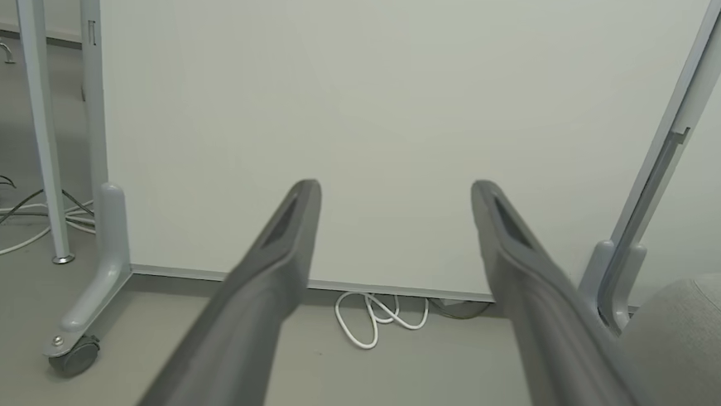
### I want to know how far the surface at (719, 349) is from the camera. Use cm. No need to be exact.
46 centimeters

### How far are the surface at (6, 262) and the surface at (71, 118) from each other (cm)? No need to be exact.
99 centimeters

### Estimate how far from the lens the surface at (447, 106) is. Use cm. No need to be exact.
68 centimeters

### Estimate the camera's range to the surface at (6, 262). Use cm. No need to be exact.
90 centimeters

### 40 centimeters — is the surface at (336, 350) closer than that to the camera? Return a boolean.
False

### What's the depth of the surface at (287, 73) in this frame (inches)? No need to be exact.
26 inches

